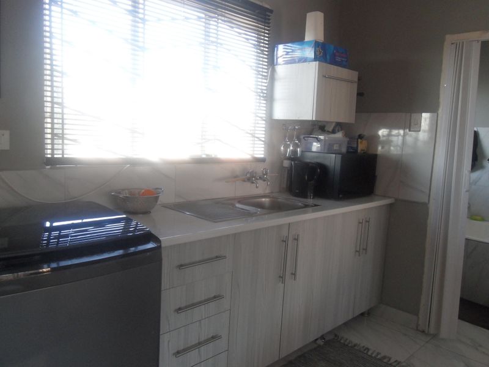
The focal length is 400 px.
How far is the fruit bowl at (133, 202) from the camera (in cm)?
189.4
